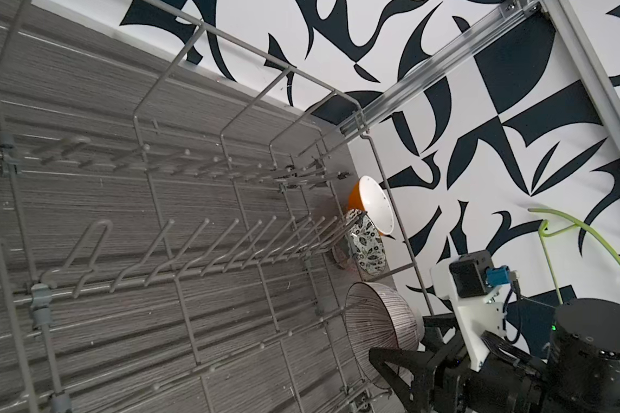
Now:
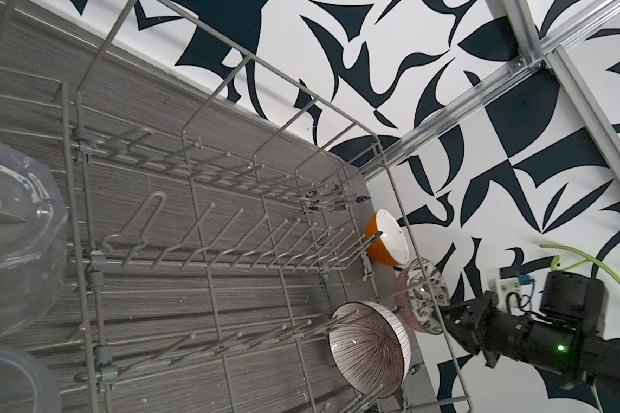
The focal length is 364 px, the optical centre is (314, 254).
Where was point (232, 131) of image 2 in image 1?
[196, 102]
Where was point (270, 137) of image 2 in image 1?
[240, 109]
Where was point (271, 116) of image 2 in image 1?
[240, 78]
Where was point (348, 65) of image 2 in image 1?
[323, 15]
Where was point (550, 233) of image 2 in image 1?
[539, 196]
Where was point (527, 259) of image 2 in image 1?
[514, 223]
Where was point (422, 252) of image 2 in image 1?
[407, 218]
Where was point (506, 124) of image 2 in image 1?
[496, 76]
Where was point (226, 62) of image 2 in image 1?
[181, 19]
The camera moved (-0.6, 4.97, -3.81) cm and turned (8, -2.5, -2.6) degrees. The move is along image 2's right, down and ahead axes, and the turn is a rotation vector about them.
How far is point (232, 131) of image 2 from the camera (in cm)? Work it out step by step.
In image 1: (196, 102)
Lens distortion: small, but non-square pixels can throw off triangulation
Depth ≈ 56.8 cm
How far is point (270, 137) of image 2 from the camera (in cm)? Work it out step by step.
In image 1: (240, 109)
Lens distortion: small, but non-square pixels can throw off triangulation
Depth ≈ 63.6 cm
